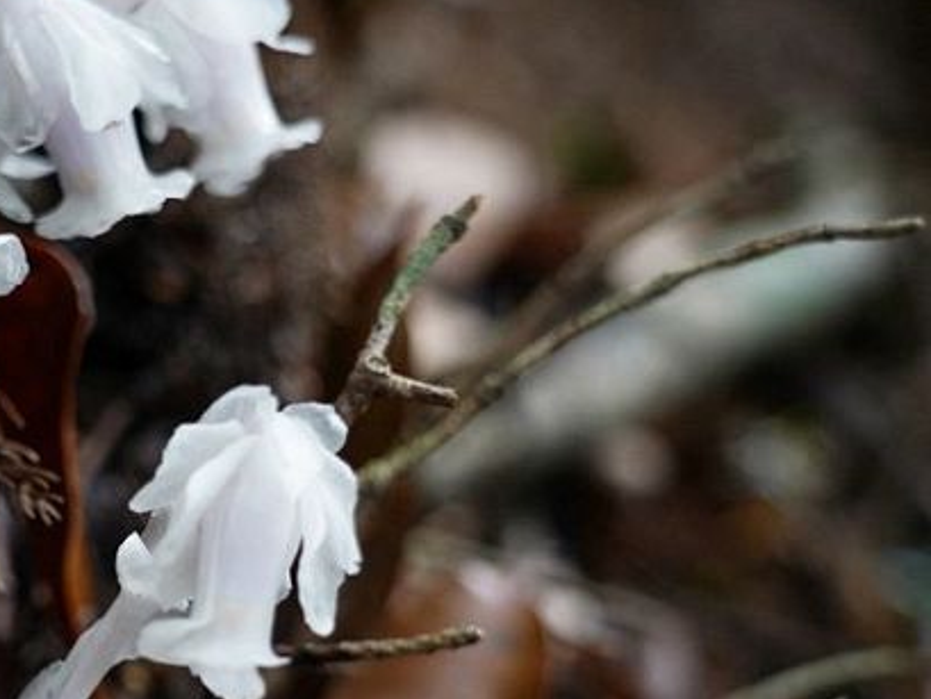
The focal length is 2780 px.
How wide is the drooping flower head at <242, 536>, so I know how far to open the claw?
0.016 m
Give the depth of the drooping flower head at <242, 536> relative to the camera.
(A) 0.061 m
(B) 0.034 m
(C) 0.193 m
(D) 0.108 m
C
